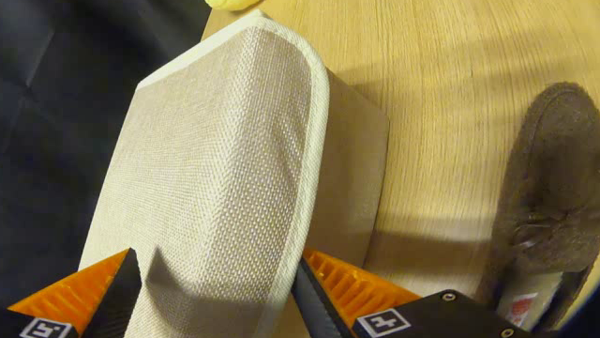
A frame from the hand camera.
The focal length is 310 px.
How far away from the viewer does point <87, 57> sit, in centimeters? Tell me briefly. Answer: Point <87, 57> lies at roughly 68.5cm from the camera.
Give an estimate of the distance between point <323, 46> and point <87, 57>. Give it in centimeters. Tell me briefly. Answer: From point <323, 46> to point <87, 57> it is 74.2cm.
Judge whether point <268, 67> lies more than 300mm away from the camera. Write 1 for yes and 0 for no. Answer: 0
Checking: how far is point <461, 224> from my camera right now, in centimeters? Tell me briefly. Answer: Seen from the camera, point <461, 224> lies at a depth of 23.2cm.
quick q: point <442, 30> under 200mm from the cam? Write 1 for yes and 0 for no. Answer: 0
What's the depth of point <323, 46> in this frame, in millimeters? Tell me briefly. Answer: From where the picture was taken, point <323, 46> is about 376mm away.
